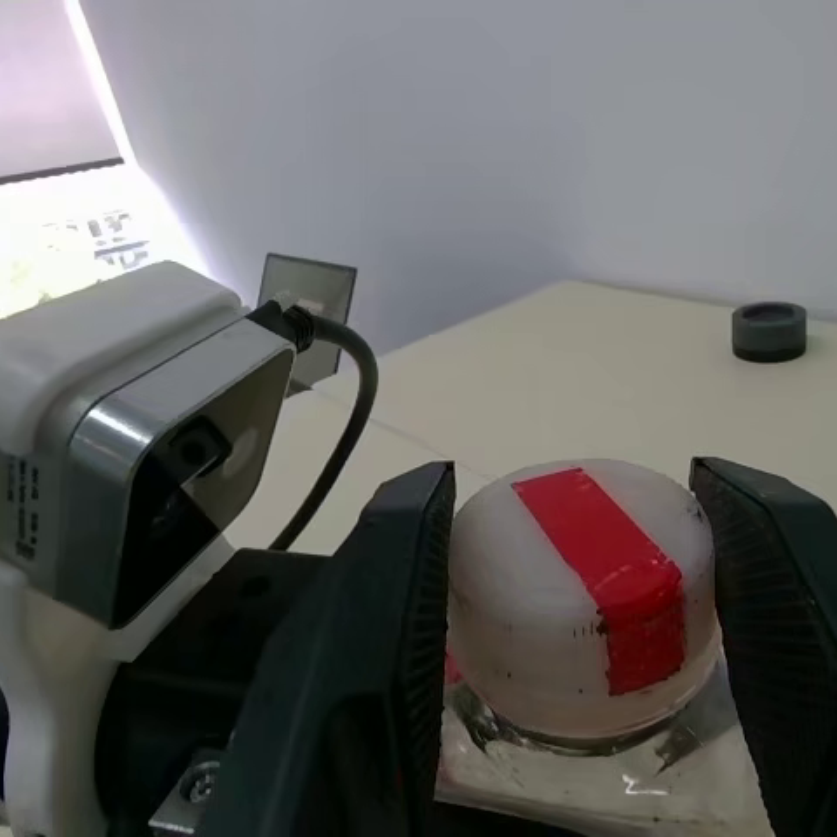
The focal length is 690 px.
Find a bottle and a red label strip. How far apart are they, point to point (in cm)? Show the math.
Bottle: at (592, 719), depth ≈ 9.0 cm
Red label strip: at (635, 585), depth ≈ 8.3 cm
Gap in the image plane ≈ 2.0 cm
Depth gap = 9.0 - 8.3 = 0.7 cm
Straight-line distance = √(gap in the image plane² + depth gap²) = √(2.0² + 0.7²) = 2.1 cm
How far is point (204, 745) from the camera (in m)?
0.106
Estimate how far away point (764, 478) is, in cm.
9.0
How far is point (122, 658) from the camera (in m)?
0.112
